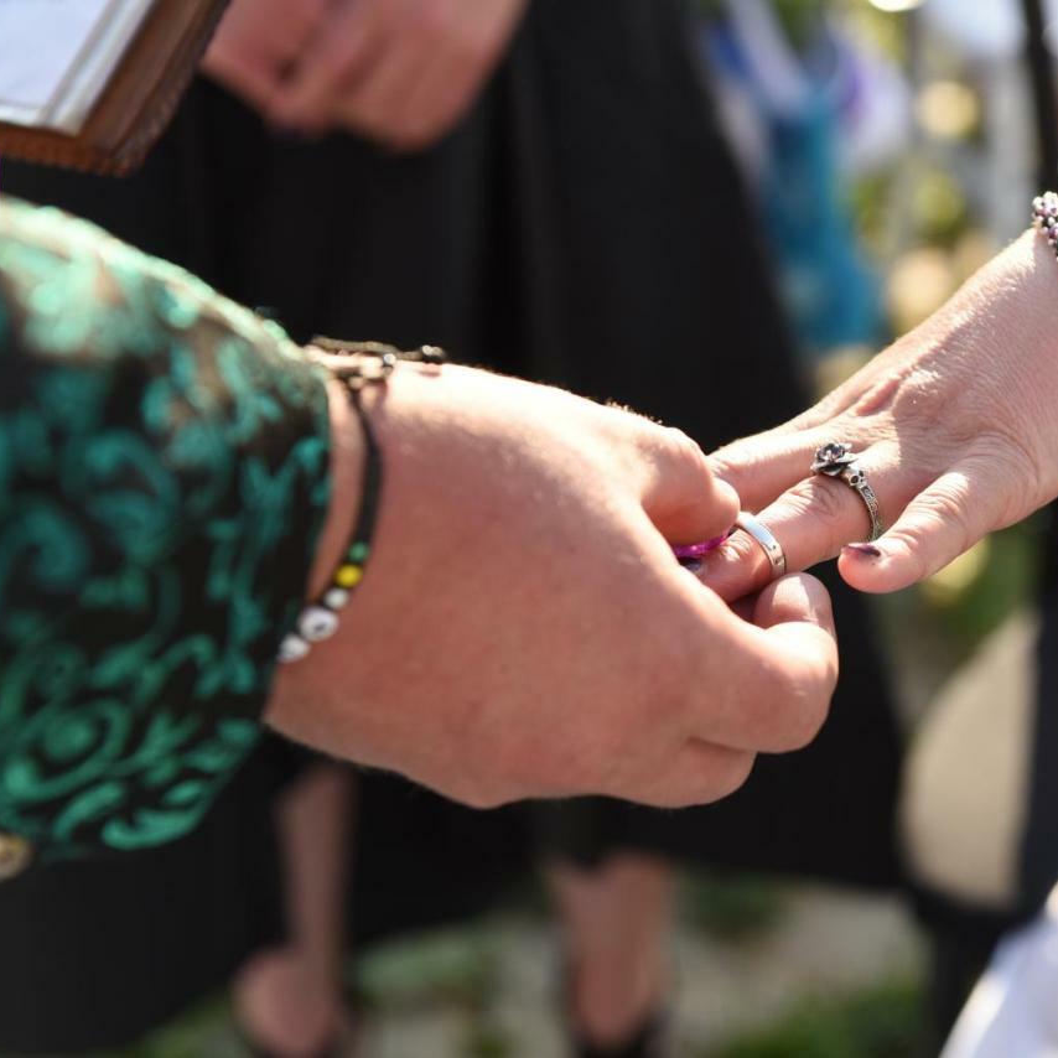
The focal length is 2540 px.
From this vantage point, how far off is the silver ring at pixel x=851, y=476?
52.9 cm

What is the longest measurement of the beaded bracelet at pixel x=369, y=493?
6.0 cm

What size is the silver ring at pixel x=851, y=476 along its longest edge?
2.2 cm

